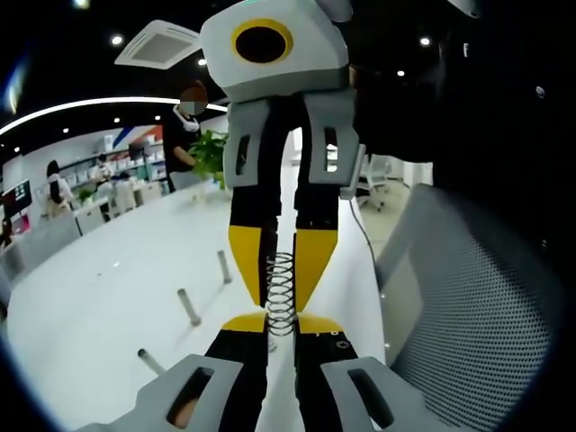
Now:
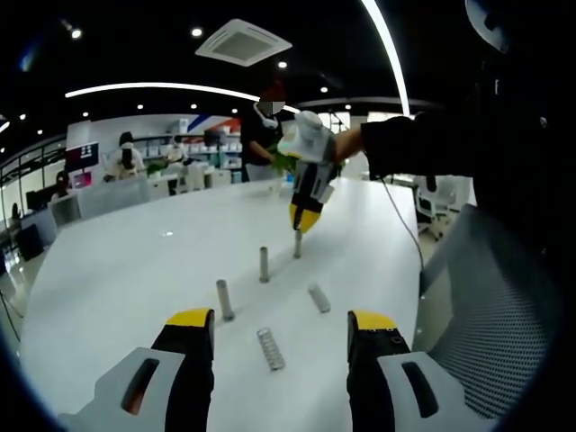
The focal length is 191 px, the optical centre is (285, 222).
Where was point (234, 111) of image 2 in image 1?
[157, 118]
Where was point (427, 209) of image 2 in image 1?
[364, 182]
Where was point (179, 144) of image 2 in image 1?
[105, 163]
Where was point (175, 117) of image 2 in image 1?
[99, 135]
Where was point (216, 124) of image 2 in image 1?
[140, 135]
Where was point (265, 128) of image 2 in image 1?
[186, 131]
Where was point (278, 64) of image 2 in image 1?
[198, 62]
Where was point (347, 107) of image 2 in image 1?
hidden
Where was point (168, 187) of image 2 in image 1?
[101, 213]
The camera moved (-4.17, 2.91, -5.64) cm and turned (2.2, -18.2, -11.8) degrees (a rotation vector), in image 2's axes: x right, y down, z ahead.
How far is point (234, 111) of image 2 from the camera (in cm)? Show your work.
In image 1: (157, 118)
Lens distortion: too large to triangulate
Depth ≈ 447.7 cm
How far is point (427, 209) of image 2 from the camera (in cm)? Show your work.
In image 1: (364, 182)
Lens distortion: too large to triangulate
Depth ≈ 239.0 cm
